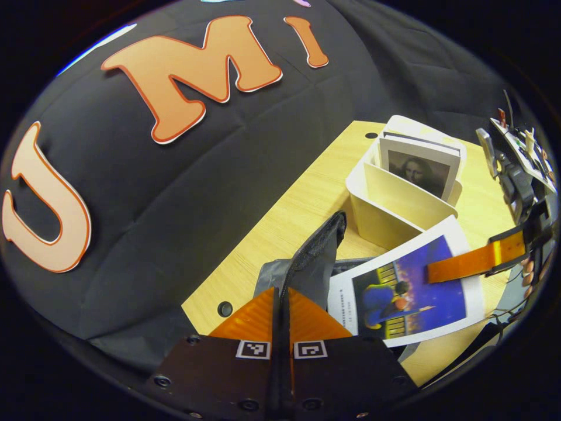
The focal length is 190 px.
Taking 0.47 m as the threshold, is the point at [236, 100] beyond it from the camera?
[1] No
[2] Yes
1
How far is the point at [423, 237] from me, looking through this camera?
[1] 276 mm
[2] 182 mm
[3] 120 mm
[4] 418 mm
2
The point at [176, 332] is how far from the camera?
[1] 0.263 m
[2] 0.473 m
2
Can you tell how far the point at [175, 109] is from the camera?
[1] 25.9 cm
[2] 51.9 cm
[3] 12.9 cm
1
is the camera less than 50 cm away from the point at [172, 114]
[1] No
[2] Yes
2
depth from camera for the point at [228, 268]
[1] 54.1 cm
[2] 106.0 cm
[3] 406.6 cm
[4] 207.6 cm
1
